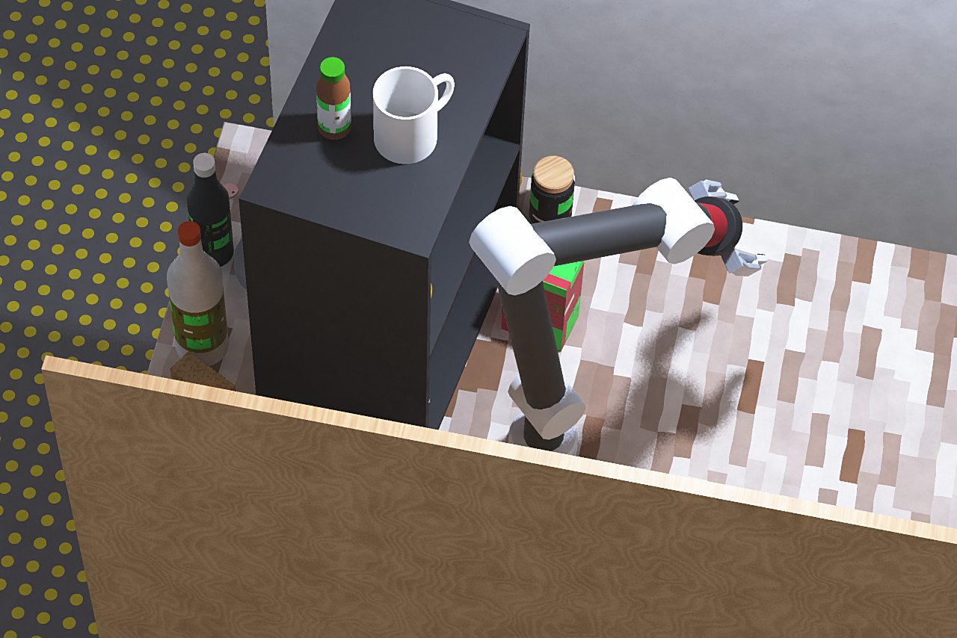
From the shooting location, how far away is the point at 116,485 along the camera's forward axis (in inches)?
145.61

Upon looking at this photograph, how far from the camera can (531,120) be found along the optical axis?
15.219 ft

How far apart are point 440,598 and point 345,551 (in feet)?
0.504

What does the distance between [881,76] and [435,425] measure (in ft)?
2.996

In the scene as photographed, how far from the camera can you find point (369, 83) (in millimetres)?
3679

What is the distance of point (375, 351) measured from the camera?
12.424 ft

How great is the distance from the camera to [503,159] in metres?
3.940

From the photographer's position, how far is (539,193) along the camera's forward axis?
412.6cm

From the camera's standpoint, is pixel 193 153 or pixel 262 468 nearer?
pixel 262 468

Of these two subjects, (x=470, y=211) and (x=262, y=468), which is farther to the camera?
(x=470, y=211)

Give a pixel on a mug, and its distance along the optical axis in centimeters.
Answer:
[407, 113], 365.2 centimeters

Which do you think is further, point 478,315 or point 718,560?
point 478,315

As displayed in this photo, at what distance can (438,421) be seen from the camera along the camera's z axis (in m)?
4.025

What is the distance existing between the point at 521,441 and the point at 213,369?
44.3 centimetres

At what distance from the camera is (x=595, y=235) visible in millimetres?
3526

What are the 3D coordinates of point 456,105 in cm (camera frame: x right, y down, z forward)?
(-2.8, -27.4, 366.4)

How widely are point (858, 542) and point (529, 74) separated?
4.407 ft

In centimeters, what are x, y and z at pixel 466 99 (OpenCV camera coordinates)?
(-1.6, -28.2, 367.0)
